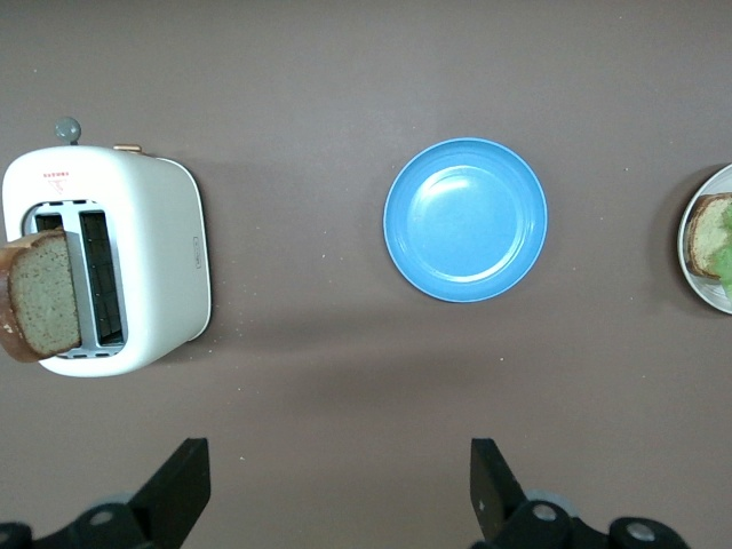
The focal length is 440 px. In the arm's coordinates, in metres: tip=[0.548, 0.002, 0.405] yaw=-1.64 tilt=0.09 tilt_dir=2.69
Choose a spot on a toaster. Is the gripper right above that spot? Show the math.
Toaster: pixel (126, 205)
Where the gripper would land: (372, 273)
Gap right in the picture ≈ -0.222 m
Gap up in the picture ≈ 0.093 m
Picture right, in the arm's axes = (cos(yaw), sin(yaw)) = (cos(-1.64), sin(-1.64)) = (-0.069, -0.998)
Picture up, in the arm's axes = (-sin(yaw), cos(yaw)) = (0.998, -0.069)
Move = gap right * picture right + gap up * picture up = -0.222 * (-0.069, -0.998) + 0.093 * (0.998, -0.069) = (0.108, 0.215) m
Goal = tip + move = (0.548, 0.002) + (0.108, 0.215) = (0.656, 0.217) m
Length of the move = sqrt(0.108^2 + 0.215^2) = 0.241 m
Lined up (within 0.02 m)? 0.241 >= 0.02, so no
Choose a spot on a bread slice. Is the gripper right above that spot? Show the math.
Bread slice: pixel (39, 317)
Where the gripper would land: (372, 273)
Gap right in the picture ≈ -0.278 m
Gap up in the picture ≈ 0.000 m
Picture right, in the arm's axes = (cos(yaw), sin(yaw)) = (cos(-1.64), sin(-1.64)) = (-0.069, -0.998)
Picture up, in the arm's axes = (-sin(yaw), cos(yaw)) = (0.998, -0.069)
Move = gap right * picture right + gap up * picture up = -0.278 * (-0.069, -0.998) + 0.000 * (0.998, -0.069) = (0.019, 0.277) m
Goal = tip + move = (0.548, 0.002) + (0.019, 0.277) = (0.567, 0.279) m
Length of the move = sqrt(0.019^2 + 0.277^2) = 0.278 m
Lined up (within 0.02 m)? 0.278 >= 0.02, so no
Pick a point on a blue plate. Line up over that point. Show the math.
Blue plate: pixel (466, 205)
Where the gripper would land: (372, 273)
Gap right in the picture ≈ 0.119 m
Gap up in the picture ≈ 0.083 m
Picture right, in the arm's axes = (cos(yaw), sin(yaw)) = (cos(-1.64), sin(-1.64)) = (-0.069, -0.998)
Picture up, in the arm's axes = (-sin(yaw), cos(yaw)) = (0.998, -0.069)
Move = gap right * picture right + gap up * picture up = 0.119 * (-0.069, -0.998) + 0.083 * (0.998, -0.069) = (0.075, -0.124) m
Goal = tip + move = (0.548, 0.002) + (0.075, -0.124) = (0.623, -0.122) m
Length of the move = sqrt(0.075^2 + (-0.124)^2) = 0.145 m
Lined up before moving (within 0.02 m)? 0.145 >= 0.02, so no
